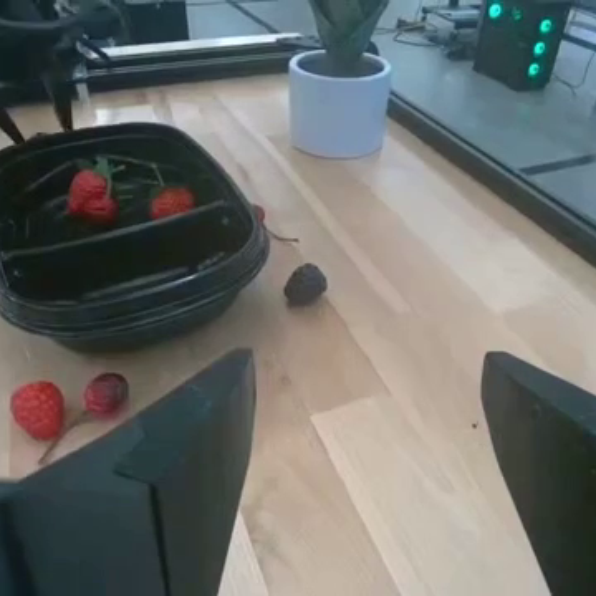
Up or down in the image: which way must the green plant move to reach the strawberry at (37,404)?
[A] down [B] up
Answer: A
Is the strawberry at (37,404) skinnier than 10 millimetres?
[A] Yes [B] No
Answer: B
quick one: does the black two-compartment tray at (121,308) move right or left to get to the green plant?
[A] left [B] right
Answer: B
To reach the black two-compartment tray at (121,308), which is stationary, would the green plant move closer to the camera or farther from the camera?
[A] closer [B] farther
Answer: A
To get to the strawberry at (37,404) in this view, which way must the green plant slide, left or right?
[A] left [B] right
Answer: A
